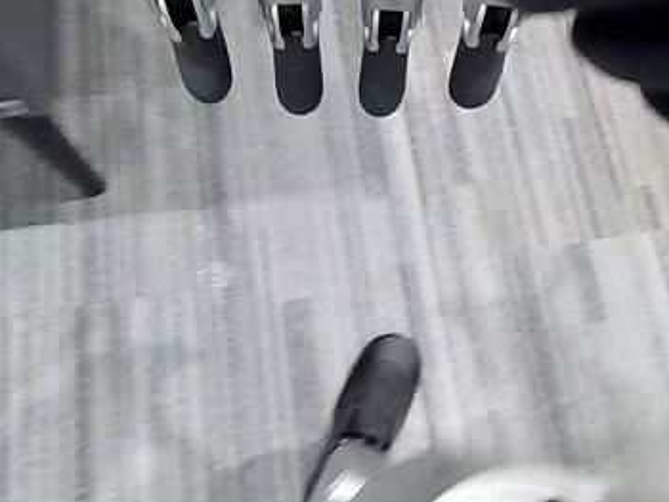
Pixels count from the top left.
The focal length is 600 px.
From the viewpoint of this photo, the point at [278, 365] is 60 cm away.
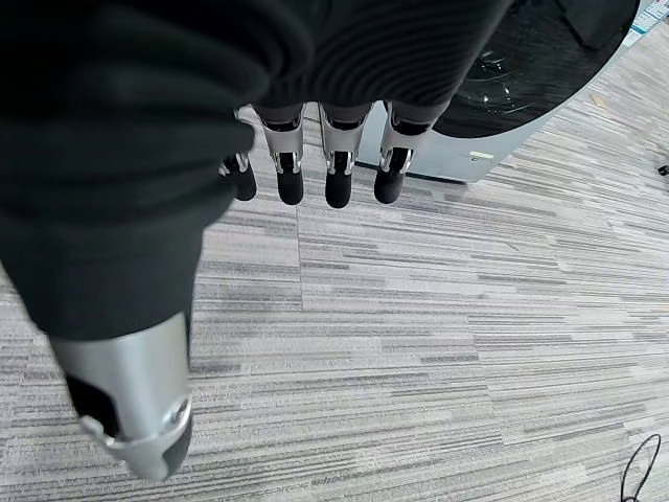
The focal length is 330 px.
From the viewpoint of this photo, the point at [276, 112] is 10 cm away.
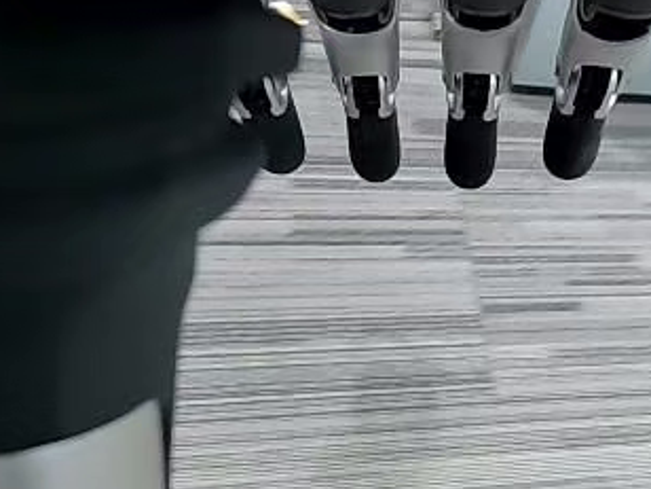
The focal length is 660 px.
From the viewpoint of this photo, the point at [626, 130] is 90 cm away.
